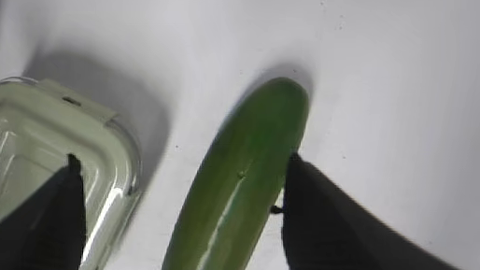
For this frame, decide whether the end effector is aligned with the lunch box located at 8,182 to within 5 centimeters. Answer: no
For this frame, decide whether the end effector is aligned with the cucumber located at 236,201 to within 3.9 centimeters. Answer: no
Tell me the along-axis distance from the gripper's tips to the lunch box located at 8,182. Measure in cm. Answer: 11.9 centimeters
